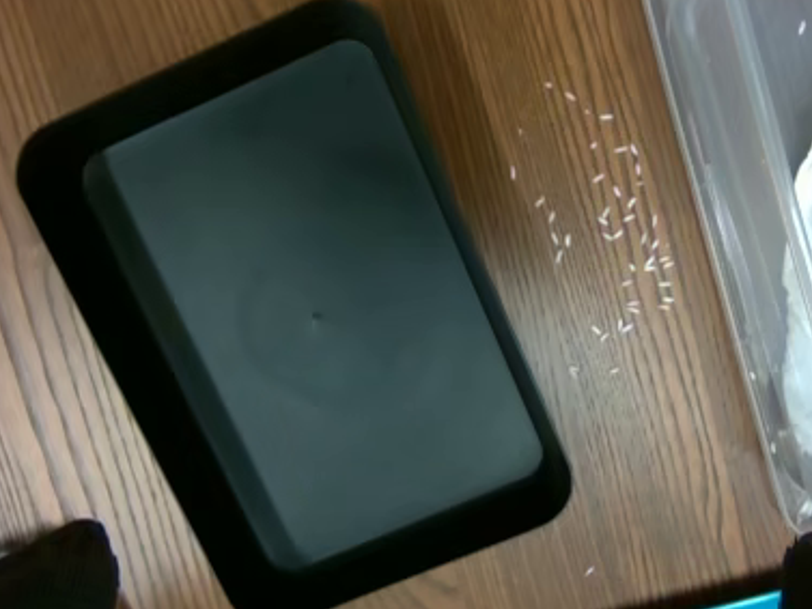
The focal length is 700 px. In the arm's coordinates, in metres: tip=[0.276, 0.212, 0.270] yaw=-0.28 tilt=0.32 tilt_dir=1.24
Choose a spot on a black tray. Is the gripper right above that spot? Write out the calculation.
Black tray: pixel (238, 196)
Going straight down, the gripper lands at: (442, 308)
Gap right in the image ~ -0.107 m
Gap up in the image ~ 0.057 m
Image right, in the arm's axes = (cos(yaw), sin(yaw)) = (cos(-0.28), sin(-0.28)) = (0.961, -0.276)
Image up, in the arm's axes = (-sin(yaw), cos(yaw)) = (0.276, 0.961)
Move = gap right * image right + gap up * image up = -0.107 * (0.961, -0.276) + 0.057 * (0.276, 0.961) = (-0.087, 0.084) m
Target = tip + move = (0.276, 0.212) + (-0.087, 0.084) = (0.189, 0.296) m
Distance to move = sqrt((-0.087)**2 + 0.084**2) = 0.121 m
Lined up (within 0.02 m)? 0.121 >= 0.02, so no
